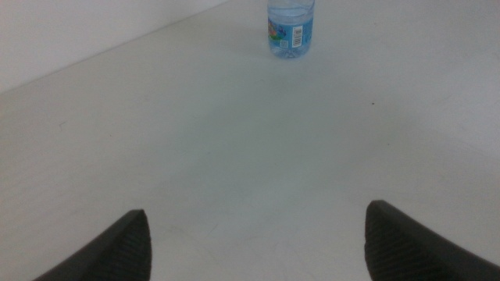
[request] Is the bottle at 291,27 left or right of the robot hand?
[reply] Right, judging by the image.
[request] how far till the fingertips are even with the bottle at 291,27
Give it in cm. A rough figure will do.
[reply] Approximately 41 cm.
